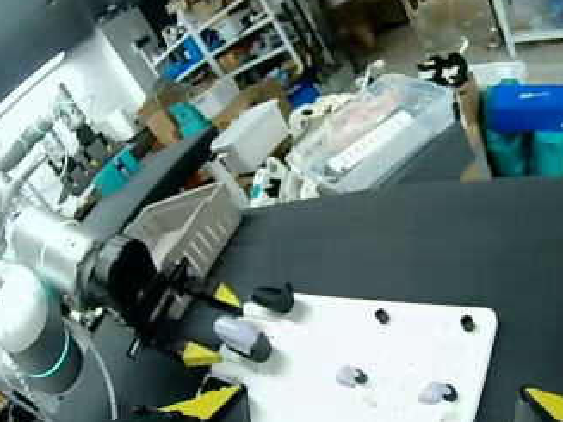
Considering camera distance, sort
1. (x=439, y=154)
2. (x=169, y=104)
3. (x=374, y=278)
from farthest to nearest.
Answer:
1. (x=169, y=104)
2. (x=439, y=154)
3. (x=374, y=278)

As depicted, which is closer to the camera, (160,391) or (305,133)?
(160,391)

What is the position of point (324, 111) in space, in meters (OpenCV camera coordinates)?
(0.149, -0.382, 1.350)

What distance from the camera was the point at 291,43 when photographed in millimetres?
3392

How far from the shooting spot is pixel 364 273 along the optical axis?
0.38 m

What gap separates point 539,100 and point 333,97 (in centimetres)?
81.1

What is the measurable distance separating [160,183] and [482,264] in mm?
1363

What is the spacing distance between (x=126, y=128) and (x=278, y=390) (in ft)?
15.88

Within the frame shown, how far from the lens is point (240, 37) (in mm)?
3557

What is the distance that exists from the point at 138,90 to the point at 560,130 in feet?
16.79

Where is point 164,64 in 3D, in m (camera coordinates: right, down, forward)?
(-1.832, -2.144, 4.902)

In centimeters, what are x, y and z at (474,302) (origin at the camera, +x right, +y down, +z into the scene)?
(16.1, 7.7, 26.9)

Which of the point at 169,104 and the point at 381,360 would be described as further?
the point at 169,104

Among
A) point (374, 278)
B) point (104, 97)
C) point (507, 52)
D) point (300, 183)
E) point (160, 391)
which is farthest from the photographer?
point (104, 97)

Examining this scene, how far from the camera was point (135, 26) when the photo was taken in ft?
15.62

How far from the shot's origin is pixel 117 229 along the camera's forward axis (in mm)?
1339

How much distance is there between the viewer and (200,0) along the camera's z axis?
3.57 m

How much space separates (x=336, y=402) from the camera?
27.2 cm

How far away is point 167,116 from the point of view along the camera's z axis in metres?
3.40

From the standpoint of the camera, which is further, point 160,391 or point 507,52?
point 507,52

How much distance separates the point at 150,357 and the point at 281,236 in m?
0.28

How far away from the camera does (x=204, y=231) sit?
23.32 inches

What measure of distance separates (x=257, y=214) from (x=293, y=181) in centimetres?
48.5
